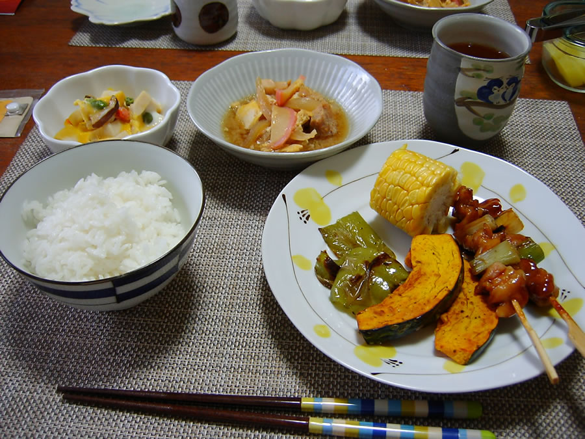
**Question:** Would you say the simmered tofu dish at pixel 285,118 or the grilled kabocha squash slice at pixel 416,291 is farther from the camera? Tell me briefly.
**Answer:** It would be the simmered tofu dish.

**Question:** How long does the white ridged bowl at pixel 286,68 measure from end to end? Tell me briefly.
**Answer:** I'd say 16.4 cm.

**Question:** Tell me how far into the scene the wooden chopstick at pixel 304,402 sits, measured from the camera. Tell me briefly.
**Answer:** It's about 32.5 cm away.

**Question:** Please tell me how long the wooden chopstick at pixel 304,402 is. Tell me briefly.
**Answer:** I'd say 23.3 cm.

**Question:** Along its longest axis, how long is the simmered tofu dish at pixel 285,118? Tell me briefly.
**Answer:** It's about 9.8 cm long.

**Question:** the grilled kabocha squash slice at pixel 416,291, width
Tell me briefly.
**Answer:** About 2.8 cm.

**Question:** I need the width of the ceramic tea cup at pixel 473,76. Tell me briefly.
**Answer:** I'd estimate 7.0 cm.

